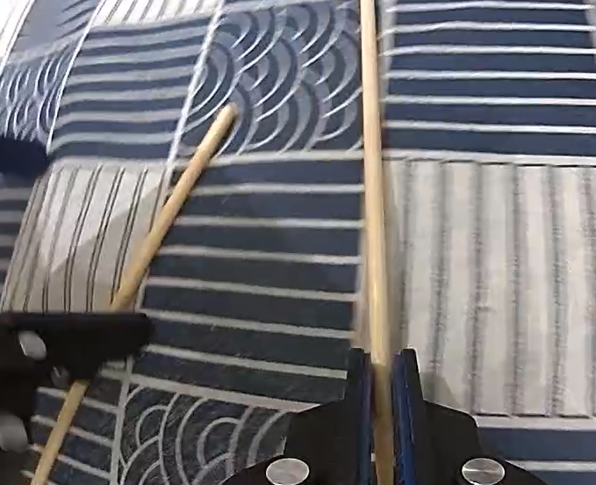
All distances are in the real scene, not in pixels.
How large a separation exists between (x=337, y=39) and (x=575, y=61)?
0.083 m

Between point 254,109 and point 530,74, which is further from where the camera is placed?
point 254,109

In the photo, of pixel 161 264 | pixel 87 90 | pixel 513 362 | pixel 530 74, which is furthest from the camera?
pixel 87 90

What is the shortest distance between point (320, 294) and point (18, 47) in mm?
241

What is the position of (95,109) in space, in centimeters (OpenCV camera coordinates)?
(-8.9, -5.6, 21.7)

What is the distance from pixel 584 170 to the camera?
5.37 inches

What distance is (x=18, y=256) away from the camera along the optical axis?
0.202 meters

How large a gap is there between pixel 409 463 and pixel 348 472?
0.011 meters

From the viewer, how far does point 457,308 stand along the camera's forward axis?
0.136m

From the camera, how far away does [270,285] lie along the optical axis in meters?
0.158

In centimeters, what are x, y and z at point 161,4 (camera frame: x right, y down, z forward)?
(-6.7, -10.9, 23.0)

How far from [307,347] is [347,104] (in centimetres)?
7.9

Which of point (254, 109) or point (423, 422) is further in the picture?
point (254, 109)

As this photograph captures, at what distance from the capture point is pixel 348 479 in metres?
0.076

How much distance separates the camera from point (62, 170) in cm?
21.0

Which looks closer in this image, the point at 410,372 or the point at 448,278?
the point at 410,372

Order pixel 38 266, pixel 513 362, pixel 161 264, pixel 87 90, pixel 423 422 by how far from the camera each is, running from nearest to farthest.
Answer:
pixel 423 422
pixel 513 362
pixel 161 264
pixel 38 266
pixel 87 90

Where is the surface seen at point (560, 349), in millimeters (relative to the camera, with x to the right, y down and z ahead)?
(65, 27, 123)

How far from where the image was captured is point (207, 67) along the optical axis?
20.1 cm

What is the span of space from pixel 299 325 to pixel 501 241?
2.37 inches

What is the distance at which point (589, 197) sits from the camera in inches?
5.24

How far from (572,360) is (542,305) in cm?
1.7

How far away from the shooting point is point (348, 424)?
90 millimetres
